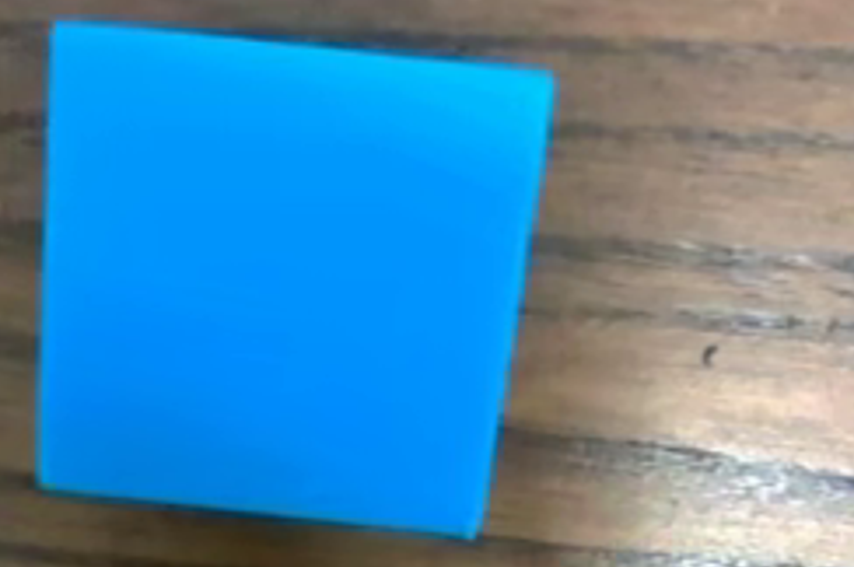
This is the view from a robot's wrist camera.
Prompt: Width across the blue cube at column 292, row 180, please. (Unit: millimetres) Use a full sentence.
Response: The estimated width of the blue cube at column 292, row 180 is 25 mm.

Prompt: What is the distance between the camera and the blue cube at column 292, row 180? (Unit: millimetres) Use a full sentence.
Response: In this image, the depth of the blue cube at column 292, row 180 is roughly 59 mm.

